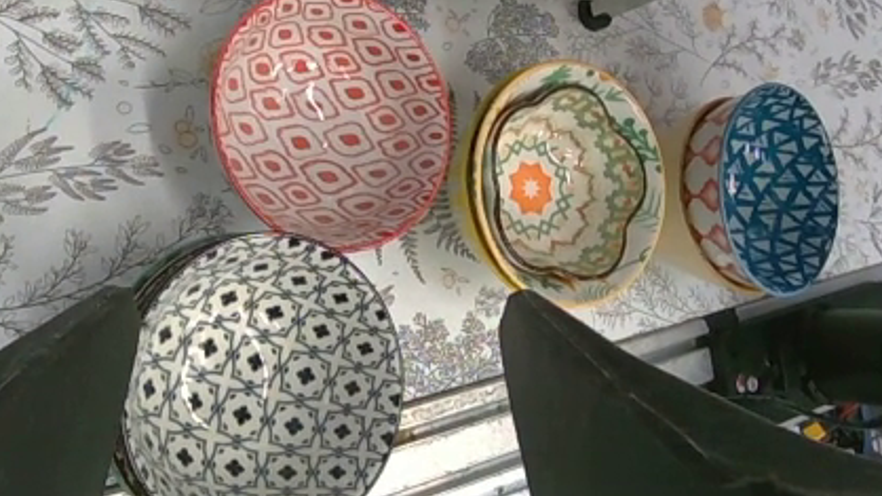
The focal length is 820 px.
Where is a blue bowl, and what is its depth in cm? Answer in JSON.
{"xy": [779, 169], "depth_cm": 48.7}
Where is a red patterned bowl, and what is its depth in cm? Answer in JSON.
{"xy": [328, 98], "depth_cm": 40.4}
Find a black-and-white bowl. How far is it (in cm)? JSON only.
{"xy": [262, 402], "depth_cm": 34.5}
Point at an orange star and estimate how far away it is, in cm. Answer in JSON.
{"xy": [530, 182], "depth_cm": 43.4}
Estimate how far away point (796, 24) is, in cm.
60.8
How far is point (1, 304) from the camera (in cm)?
33.9
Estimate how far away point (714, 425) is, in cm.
8.3
